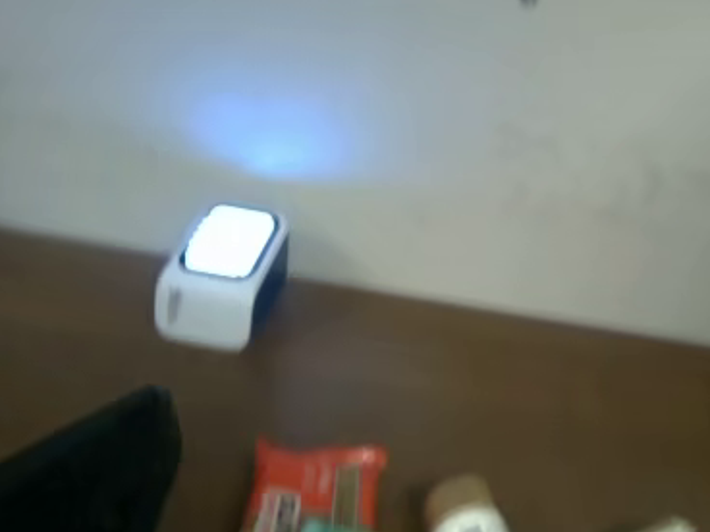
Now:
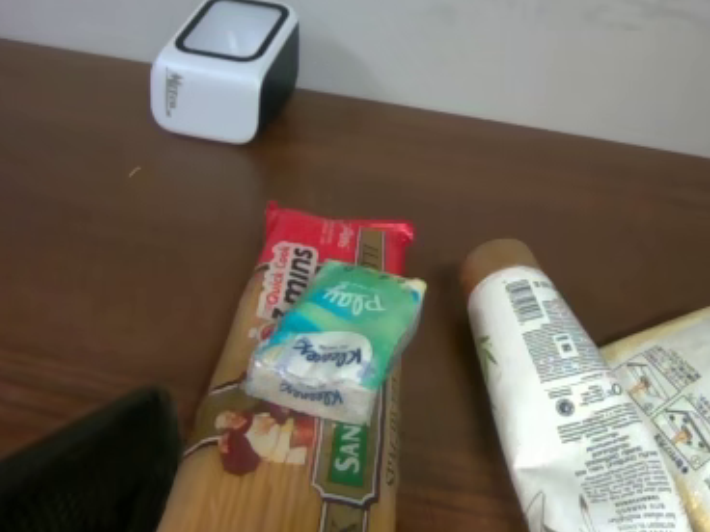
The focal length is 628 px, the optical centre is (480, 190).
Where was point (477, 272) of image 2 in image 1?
[438, 512]
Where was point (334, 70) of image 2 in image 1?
[325, 261]
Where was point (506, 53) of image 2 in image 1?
[474, 247]
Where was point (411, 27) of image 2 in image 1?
[389, 225]
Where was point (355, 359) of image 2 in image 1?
out of view
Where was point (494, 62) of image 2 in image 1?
[464, 255]
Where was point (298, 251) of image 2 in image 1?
[283, 501]
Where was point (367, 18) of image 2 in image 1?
[350, 216]
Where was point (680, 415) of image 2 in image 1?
out of view
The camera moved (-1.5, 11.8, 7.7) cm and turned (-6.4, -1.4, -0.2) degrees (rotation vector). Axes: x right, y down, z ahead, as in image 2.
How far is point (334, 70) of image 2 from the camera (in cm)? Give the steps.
In image 1: (325, 261)
Lens distortion: small
With the camera's turn undone = (325, 261) rotated by (6.4, 1.4, 0.2) degrees = (342, 190)
Disparity in y = 190 - 70 = 120 px
Pixels from centre = 190 - 190 = 0 px
Depth = (focal length * move down - pixels from centre * move ahead) / disparity = (628 * 11.8 - 0 * 7.7) / 120 = (7410.4 - 0) / 120 = 7410.4 / 120 = 61.8 cm
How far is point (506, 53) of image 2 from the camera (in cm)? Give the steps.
In image 1: (474, 247)
Lens distortion: small
With the camera's turn undone = (474, 247) rotated by (6.4, 1.4, 0.2) degrees = (489, 177)
Disparity in y = 177 - 53 = 124 px
Pixels from centre = 177 - 190 = -13 px
Depth = (focal length * move down - pixels from centre * move ahead) / disparity = (628 * 11.8 - (-13) * 7.7) / 124 = (7410.4 - (-100.1)) / 124 = 7510.5 / 124 = 60.6 cm
